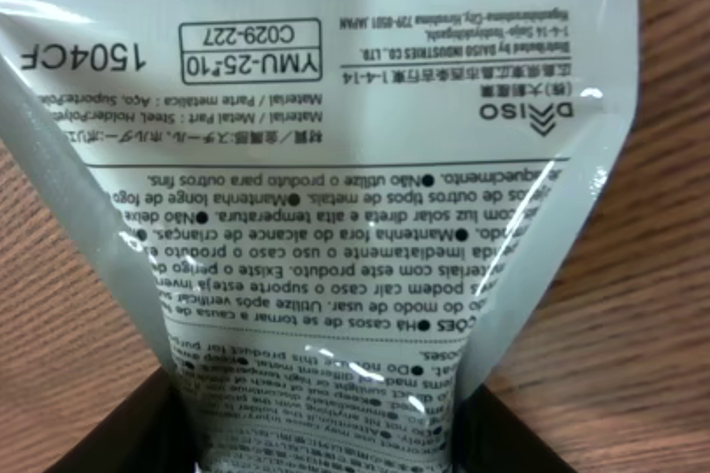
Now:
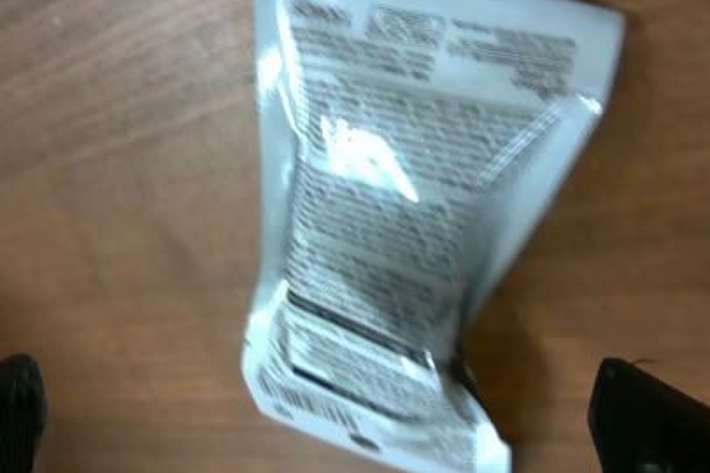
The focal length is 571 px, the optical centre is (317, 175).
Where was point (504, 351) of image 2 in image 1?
hidden
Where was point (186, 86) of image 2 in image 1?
out of view
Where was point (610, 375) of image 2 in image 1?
on the gripper
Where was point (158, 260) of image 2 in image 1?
out of view
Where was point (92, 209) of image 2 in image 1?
out of view
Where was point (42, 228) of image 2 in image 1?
out of view
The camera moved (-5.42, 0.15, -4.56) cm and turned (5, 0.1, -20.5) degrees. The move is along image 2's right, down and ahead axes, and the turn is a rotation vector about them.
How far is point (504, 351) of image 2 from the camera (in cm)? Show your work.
Match in image 1: hidden, so can't triangulate
Estimated depth ≈ 15.0 cm
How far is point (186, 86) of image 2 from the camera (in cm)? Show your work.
Match in image 1: out of view, so can't triangulate
Estimated depth ≈ 16.3 cm
